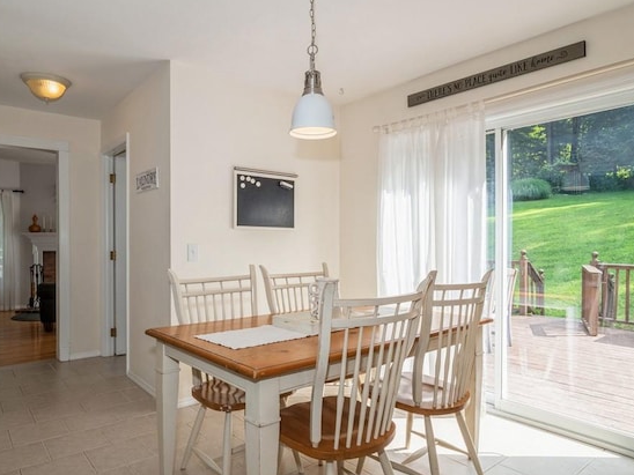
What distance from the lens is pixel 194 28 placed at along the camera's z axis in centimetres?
256

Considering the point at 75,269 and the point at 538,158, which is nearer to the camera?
the point at 538,158

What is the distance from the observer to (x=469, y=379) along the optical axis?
6.88ft

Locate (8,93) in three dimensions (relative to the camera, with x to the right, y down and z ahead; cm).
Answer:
(-262, -123, 358)

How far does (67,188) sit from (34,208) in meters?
3.89

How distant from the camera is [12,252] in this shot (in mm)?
7042

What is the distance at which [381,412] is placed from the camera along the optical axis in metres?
1.53

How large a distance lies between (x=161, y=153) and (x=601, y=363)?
3.19 meters

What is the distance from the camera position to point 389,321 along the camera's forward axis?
1.49 metres

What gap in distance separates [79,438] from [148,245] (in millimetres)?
1399

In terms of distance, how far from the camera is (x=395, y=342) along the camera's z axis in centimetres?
159

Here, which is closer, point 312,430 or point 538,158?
point 312,430

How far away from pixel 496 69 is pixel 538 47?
0.26m

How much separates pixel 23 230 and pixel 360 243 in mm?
6305

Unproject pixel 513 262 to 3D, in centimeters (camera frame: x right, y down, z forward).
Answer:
(136, 18, 306)

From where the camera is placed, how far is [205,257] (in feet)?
10.4

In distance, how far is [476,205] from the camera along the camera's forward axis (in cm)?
297

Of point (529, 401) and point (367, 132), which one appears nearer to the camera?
point (529, 401)

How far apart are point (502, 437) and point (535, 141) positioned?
6.23 ft

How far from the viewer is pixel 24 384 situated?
3.45 meters

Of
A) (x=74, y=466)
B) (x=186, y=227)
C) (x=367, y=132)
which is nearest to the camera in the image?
(x=74, y=466)

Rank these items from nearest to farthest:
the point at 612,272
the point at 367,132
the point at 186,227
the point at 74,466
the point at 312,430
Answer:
the point at 312,430 → the point at 74,466 → the point at 612,272 → the point at 186,227 → the point at 367,132

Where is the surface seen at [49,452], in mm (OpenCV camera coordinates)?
(-1494, 1199, 2328)
